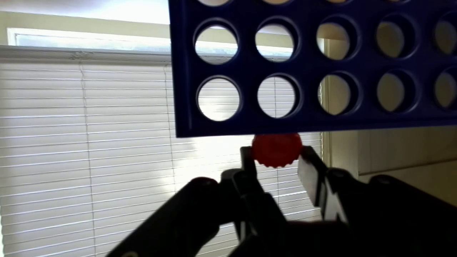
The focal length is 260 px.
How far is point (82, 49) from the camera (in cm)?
63.4
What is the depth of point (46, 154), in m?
0.606
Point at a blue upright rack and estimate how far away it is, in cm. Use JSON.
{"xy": [246, 126], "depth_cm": 14.7}
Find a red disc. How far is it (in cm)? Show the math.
Position in the image: (276, 146)
Endpoints: (251, 152), (301, 149)
Size in pixels = sqrt((301 - 251)^2 + (152 - 149)^2) = 50 px
Physical size ≈ 2.9 cm
Depth = focal length * physical size / size in pixels = 260 * 2.9 / 50 = 15.1 cm
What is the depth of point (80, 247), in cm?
63.5
